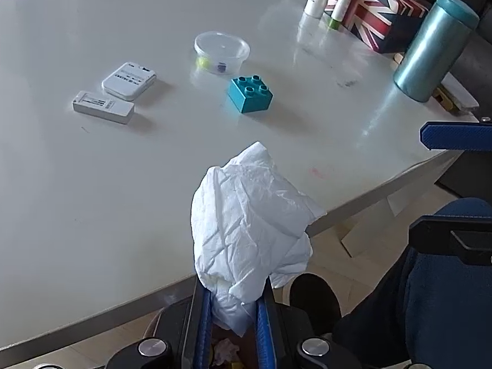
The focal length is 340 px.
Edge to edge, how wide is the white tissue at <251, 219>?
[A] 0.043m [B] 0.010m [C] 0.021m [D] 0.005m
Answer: [A] 0.043m
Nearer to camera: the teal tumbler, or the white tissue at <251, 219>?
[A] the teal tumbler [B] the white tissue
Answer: [B] the white tissue
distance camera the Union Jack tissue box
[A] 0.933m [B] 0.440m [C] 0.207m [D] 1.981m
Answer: [B] 0.440m
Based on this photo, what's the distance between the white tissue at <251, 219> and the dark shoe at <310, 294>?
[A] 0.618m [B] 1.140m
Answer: [A] 0.618m
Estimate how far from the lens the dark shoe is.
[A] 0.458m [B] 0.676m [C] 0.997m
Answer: [B] 0.676m
